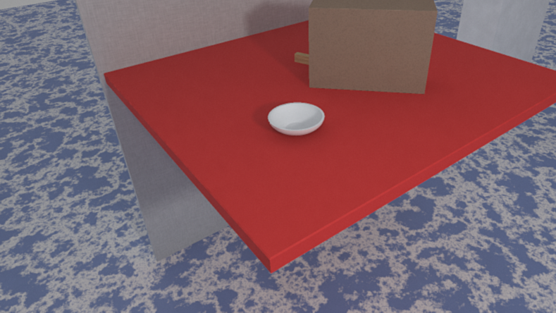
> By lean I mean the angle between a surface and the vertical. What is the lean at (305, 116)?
56°
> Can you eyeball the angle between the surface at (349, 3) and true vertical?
90°
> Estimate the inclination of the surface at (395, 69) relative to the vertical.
0°
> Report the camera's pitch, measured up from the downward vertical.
55°
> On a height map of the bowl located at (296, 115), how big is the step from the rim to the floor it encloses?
2.7 cm
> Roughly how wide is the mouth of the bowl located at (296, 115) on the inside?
9.8 cm
